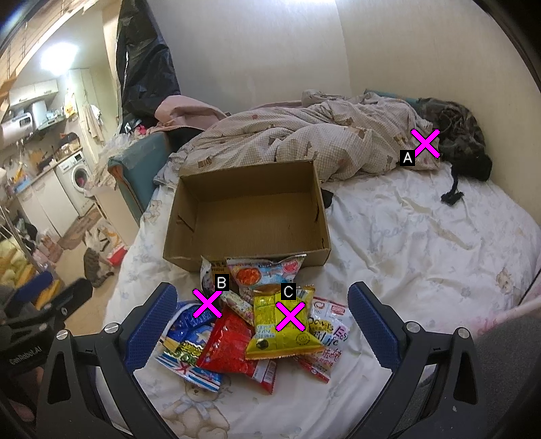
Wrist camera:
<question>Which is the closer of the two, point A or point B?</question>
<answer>Point B.</answer>
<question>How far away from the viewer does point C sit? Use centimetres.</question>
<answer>24 cm.</answer>
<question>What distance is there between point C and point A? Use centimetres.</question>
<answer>77 cm.</answer>
